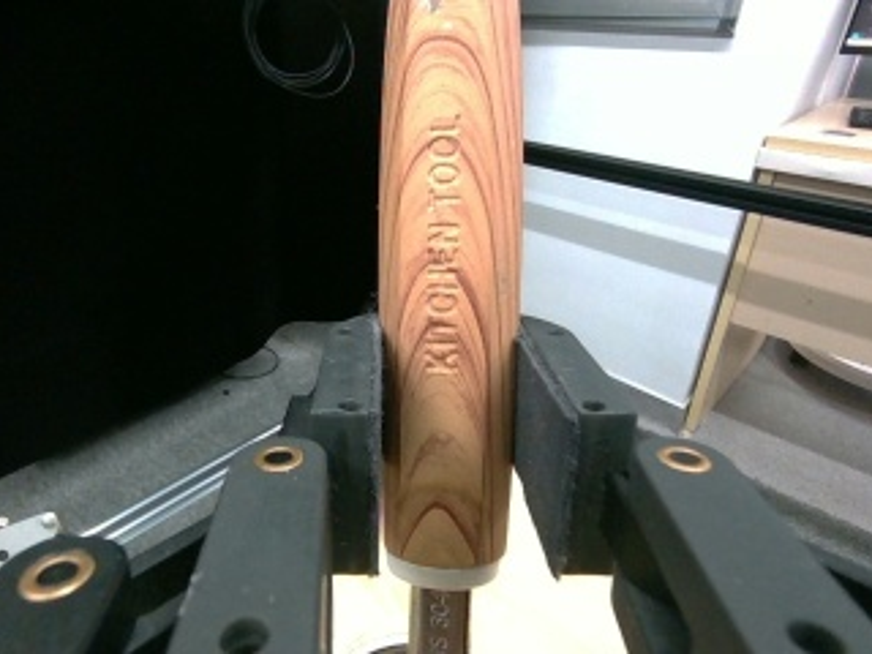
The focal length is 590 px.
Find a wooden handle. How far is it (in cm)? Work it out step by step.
Position in the image: (453, 143)
Endpoints: (380, 284), (519, 284)
Span in the image = 519 - 380 = 139 px
Real span: about 2.3 cm
Distance = focal length * real span / span in the image = 590 * 2.3 / 139 = 9.8 cm
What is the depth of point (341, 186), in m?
1.620
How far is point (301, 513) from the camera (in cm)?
6.1
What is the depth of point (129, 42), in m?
1.097
